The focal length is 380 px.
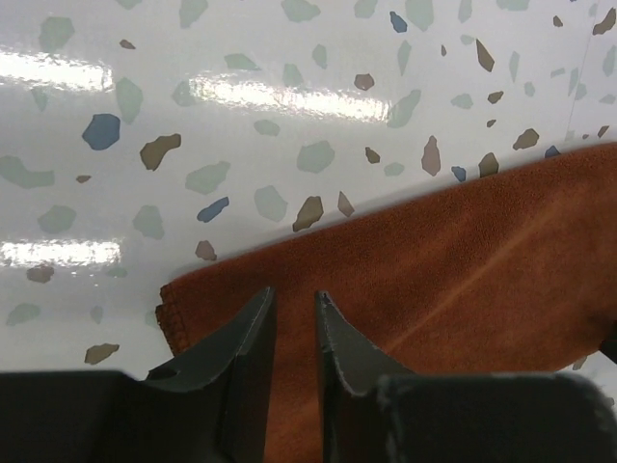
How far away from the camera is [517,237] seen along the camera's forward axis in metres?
0.215

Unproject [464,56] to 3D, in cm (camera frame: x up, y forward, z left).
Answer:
(9.2, 19.2, -7.7)

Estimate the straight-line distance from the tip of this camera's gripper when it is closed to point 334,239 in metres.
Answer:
0.049

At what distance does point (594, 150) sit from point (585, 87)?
0.126ft

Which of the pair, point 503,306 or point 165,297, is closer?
point 165,297

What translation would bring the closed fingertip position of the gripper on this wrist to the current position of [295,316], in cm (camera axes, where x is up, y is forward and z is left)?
(-1.7, 4.0, 0.1)

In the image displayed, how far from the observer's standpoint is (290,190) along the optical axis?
0.181m

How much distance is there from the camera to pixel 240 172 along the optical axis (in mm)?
171

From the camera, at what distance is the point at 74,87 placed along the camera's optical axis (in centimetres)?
14.2

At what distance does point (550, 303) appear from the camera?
0.798ft

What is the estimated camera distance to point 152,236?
0.544 ft

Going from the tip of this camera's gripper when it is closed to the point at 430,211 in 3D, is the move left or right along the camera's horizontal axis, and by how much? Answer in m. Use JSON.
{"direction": "right", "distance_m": 0.070}

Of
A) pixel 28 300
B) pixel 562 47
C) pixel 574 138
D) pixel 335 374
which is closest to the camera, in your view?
pixel 335 374

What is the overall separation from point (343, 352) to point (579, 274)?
23.3 centimetres

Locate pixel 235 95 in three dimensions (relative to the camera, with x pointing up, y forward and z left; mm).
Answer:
(60, 162, 34)

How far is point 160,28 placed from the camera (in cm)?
14.7

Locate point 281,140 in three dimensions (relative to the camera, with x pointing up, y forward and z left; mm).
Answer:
(43, 174, 15)

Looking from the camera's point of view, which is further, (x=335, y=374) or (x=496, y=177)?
(x=496, y=177)

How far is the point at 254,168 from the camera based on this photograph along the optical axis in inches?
6.80

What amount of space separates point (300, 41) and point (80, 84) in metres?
0.091

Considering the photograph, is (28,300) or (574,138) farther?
(574,138)

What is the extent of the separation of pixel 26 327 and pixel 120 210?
6.4cm

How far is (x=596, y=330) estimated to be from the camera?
0.857ft

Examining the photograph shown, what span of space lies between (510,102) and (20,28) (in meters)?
0.228

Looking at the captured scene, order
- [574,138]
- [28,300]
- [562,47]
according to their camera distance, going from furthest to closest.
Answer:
[574,138]
[562,47]
[28,300]

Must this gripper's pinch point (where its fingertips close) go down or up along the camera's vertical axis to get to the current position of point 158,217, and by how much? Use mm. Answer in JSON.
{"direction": "up", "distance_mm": 32}

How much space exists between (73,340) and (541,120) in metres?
0.273
